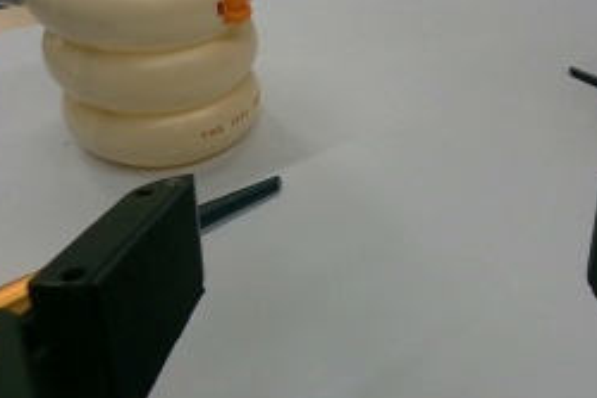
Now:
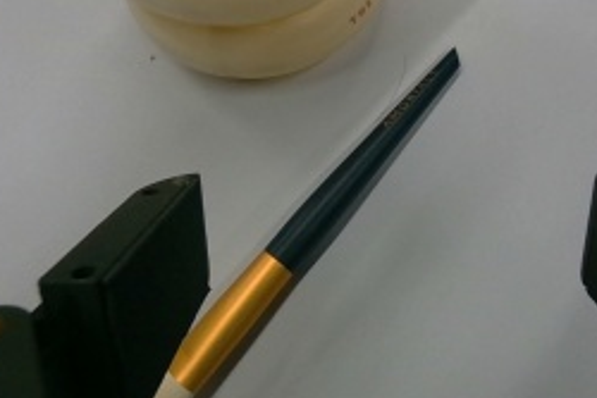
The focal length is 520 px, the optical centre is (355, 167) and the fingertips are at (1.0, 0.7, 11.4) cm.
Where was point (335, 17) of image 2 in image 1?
[191, 129]
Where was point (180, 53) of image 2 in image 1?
[79, 133]
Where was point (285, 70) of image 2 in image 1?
[150, 162]
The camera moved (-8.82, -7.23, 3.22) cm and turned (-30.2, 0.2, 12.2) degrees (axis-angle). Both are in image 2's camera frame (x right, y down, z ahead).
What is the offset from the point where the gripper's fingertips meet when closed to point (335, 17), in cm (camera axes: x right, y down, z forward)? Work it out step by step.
Same point in image 1: (191, 129)
Lens distortion: small
Without the rotation = (191, 129) rotated by (30.2, -0.2, -12.2) degrees = (120, -139)
Parallax in x = 120 - 335 = -215 px
Pixels from centre = 120 - 355 = -235 px
Depth = (focal length · move right - pixels from centre · move ahead) / parallax = (520 · (-8.82) - (-235) · 3.22) / (-215) = (-4586.4 - (-756.7)) / (-215) = -3829.7 / (-215) = 17.8 cm
Right of the camera = (x - centre x) · depth / focal length = (335 - 355) · 17.8 / 520 = -0.7 cm
Down from the camera = (y - centre y) · depth / focal length = (17 - 167) · 17.8 / 520 = -5.1 cm
From the fingertips = (right, down, depth) - fingertips = (-0.7, -5.1, 17.8) - (1.0, 0.7, 11.4) = (-1.7, -5.8, 6.4) cm
Between the fingers? no
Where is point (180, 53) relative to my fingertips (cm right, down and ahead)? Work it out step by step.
Same point in image 1: (79, 133)
Lens distortion: small
Without the rotation = (79, 133) rotated by (30.2, -0.2, -12.2) degrees = (-2, -103)
Parallax in x = -2 - 180 = -182 px
Pixels from centre = -2 - 355 = -357 px
Depth = (focal length · move right - pixels from centre · move ahead) / parallax = (520 · (-8.82) - (-357) · 3.22) / (-182) = (-4586.4 - (-1149.54)) / (-182) = -3436.86 / (-182) = 18.9 cm
Right of the camera = (x - centre x) · depth / focal length = (180 - 355) · 18.9 / 520 = -6.4 cm
Down from the camera = (y - centre y) · depth / focal length = (53 - 167) · 18.9 / 520 = -4.1 cm
From the fingertips = (right, down, depth) - fingertips = (-6.4, -4.1, 18.9) - (1.0, 0.7, 11.4) = (-7.4, -4.8, 7.5) cm
Between the fingers? no
